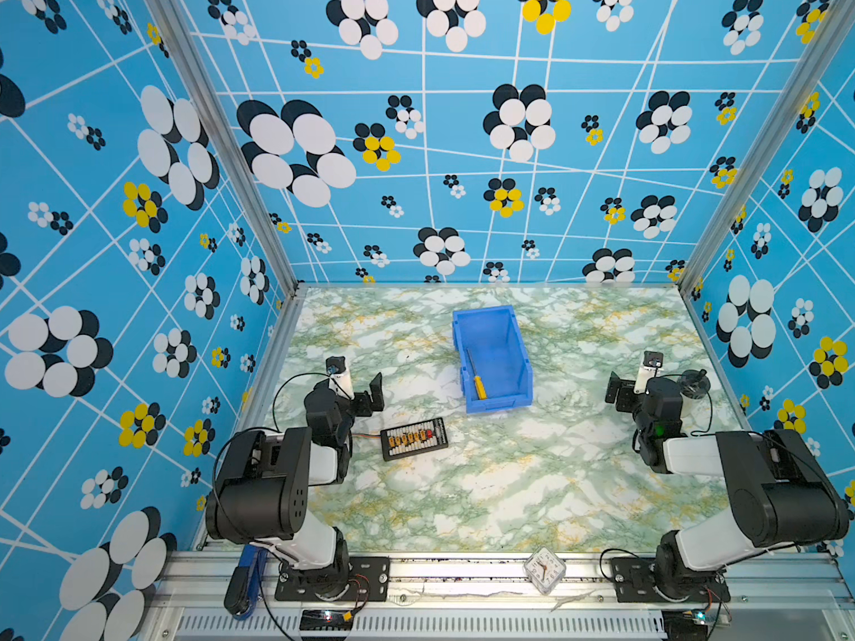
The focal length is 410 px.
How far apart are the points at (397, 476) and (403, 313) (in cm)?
45.1
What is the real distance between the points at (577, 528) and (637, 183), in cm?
79.6
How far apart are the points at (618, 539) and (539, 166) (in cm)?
82.0
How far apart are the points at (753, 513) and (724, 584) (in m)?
0.397
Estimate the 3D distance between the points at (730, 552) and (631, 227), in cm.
80.1
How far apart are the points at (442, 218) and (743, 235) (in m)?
0.754
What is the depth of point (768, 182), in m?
0.929
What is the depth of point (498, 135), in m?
0.924
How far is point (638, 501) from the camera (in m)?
0.838
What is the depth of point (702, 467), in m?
0.600
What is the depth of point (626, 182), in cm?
101.4
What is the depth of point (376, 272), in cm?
123.4
